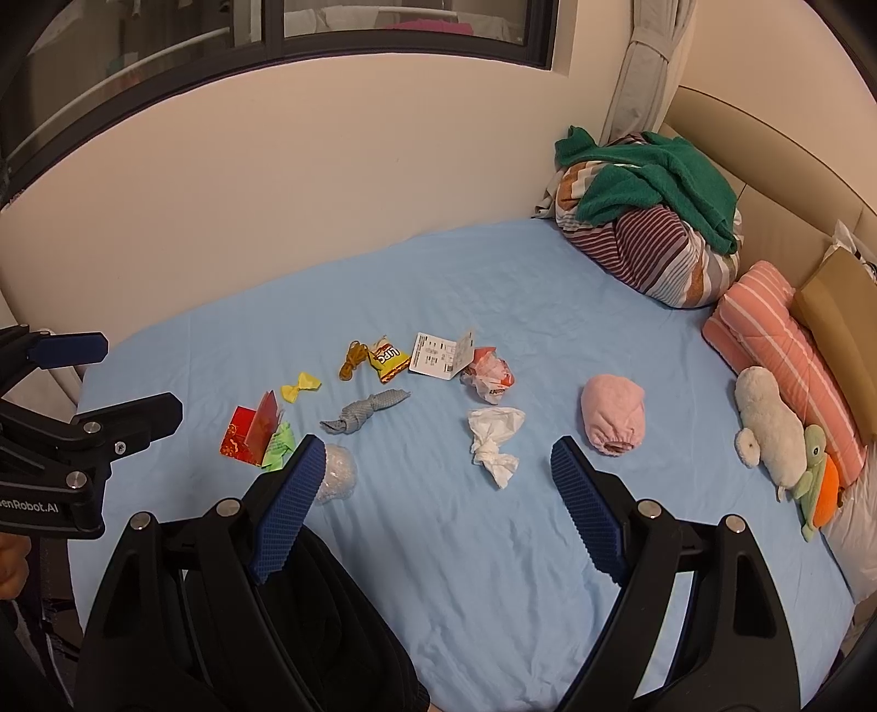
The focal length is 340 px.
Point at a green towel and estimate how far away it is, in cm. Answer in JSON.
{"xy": [687, 181], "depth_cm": 60.8}
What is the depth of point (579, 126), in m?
0.83
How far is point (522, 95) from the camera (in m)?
0.69
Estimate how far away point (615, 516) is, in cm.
7.2
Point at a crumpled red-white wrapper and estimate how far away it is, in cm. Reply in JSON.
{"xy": [488, 375], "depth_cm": 50.0}
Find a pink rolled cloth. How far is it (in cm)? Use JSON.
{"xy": [611, 419], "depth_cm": 43.5}
